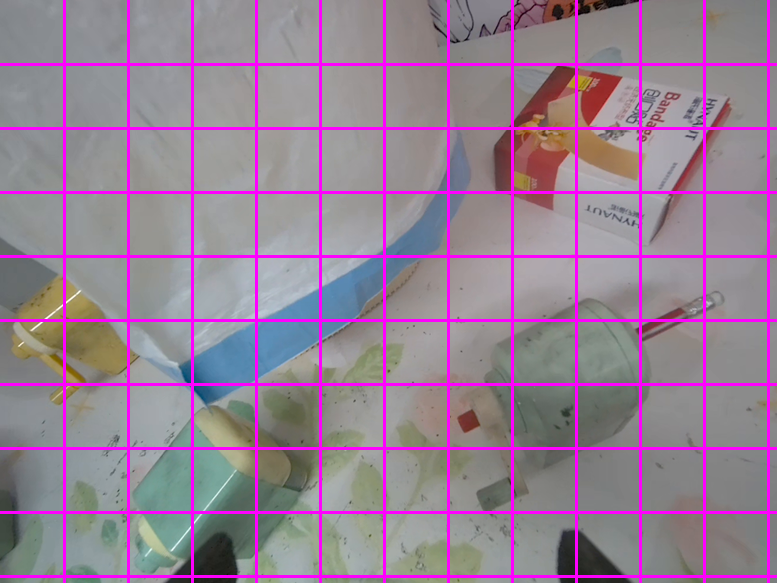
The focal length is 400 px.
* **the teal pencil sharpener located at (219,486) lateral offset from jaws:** Left 94 mm.
